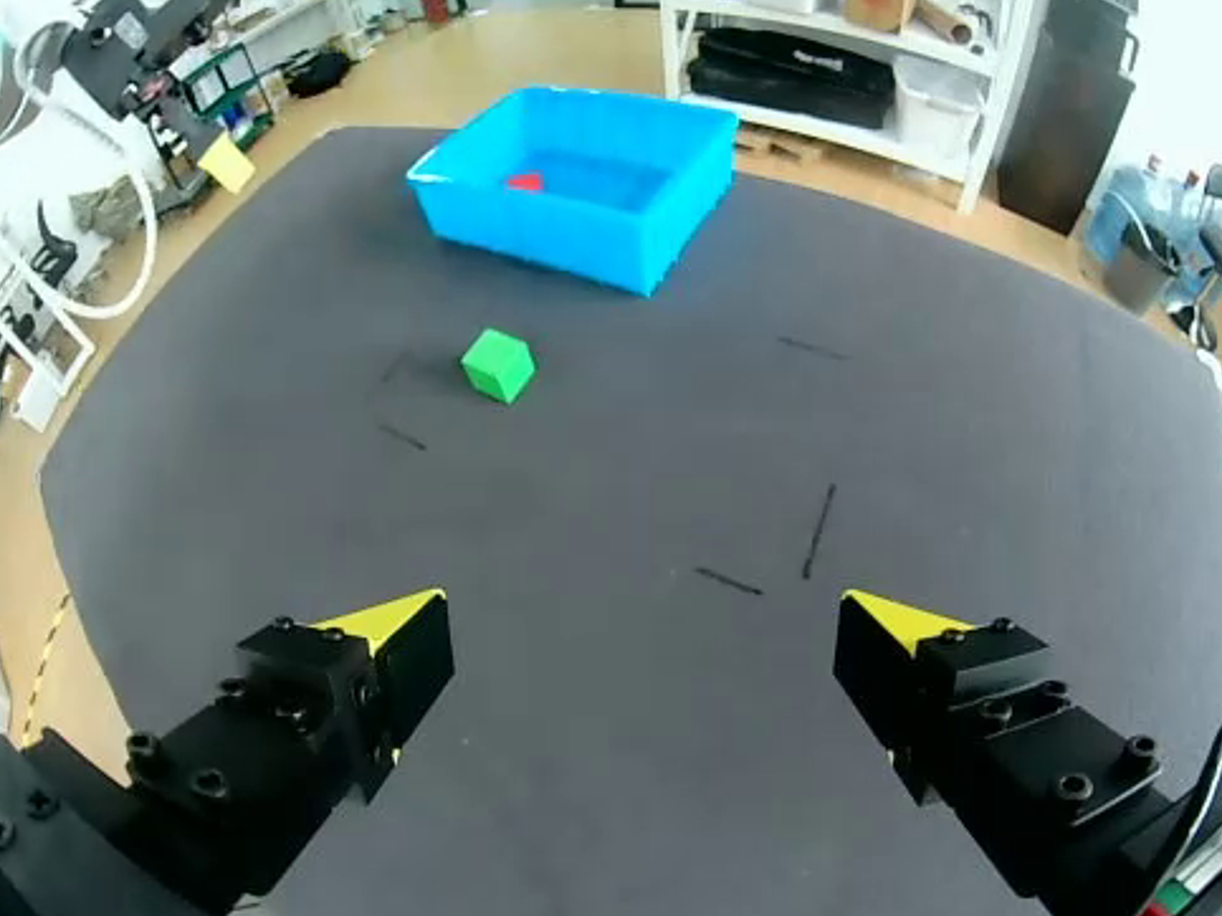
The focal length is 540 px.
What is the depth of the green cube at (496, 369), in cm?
33.7
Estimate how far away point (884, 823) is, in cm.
18.8
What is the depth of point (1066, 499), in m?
0.27
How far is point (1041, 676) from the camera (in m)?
0.06
